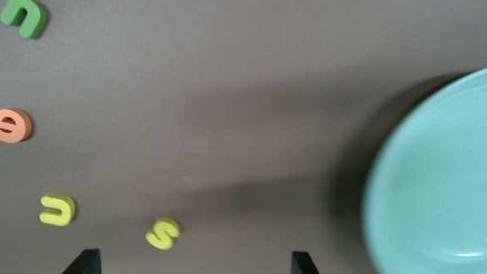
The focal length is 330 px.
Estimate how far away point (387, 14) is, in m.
0.223
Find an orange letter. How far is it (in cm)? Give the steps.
Position in the image: (12, 123)
Endpoints: (11, 109), (11, 142)
Apparent size = 142 - 109 = 33 px
Actual size: about 2.4 cm
Distance from the camera = focal length * actual size / apparent size = 330 * 2.4 / 33 = 24.0 cm
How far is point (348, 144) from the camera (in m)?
0.245
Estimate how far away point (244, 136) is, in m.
0.246
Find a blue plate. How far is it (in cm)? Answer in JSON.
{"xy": [424, 208], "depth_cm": 25.0}
